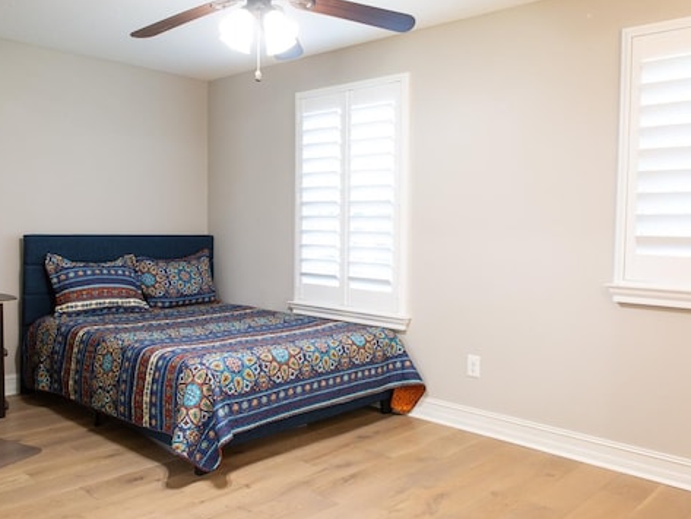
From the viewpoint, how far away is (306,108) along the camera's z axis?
447 cm

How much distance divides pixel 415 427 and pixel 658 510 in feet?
4.54

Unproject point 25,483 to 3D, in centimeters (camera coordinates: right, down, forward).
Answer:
(-140, 98, 286)

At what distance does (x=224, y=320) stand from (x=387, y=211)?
125cm

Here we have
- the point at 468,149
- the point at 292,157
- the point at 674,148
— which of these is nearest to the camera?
the point at 674,148

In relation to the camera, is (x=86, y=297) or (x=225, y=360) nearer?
(x=225, y=360)

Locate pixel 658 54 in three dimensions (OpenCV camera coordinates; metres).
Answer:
(1.40, -0.92, 2.89)

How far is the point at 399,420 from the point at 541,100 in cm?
197

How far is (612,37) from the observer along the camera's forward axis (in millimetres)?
3056

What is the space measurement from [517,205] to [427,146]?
0.69 meters

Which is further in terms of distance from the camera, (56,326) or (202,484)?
(56,326)

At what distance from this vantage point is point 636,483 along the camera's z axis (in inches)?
115

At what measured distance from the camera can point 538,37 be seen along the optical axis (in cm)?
333

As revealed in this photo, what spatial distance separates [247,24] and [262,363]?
5.08ft

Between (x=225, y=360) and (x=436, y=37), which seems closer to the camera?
(x=225, y=360)

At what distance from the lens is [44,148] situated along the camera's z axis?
4.40m

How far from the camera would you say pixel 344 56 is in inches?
167

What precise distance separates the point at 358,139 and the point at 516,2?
1248 mm

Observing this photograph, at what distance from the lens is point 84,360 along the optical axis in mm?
3612

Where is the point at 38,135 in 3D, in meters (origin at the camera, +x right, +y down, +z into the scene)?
(-2.05, -0.83, 4.37)

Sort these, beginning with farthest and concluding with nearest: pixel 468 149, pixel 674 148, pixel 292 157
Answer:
pixel 292 157 > pixel 468 149 > pixel 674 148

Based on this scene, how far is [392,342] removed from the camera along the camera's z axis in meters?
3.84

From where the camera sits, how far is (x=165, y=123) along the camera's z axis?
5.04m
